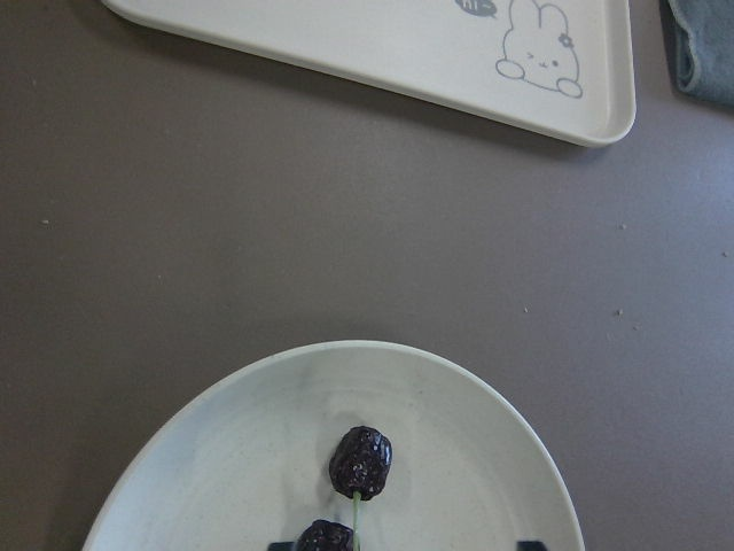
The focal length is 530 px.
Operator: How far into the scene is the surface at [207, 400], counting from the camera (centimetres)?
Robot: 19.2 cm
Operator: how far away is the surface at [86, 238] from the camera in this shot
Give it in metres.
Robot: 0.219 m
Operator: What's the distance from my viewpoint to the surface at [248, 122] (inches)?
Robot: 9.9 in
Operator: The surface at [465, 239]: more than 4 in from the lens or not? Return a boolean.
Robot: true
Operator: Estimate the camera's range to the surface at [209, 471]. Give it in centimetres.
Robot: 20.4 cm
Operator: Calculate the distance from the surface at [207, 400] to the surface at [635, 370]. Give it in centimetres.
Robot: 22.5 cm
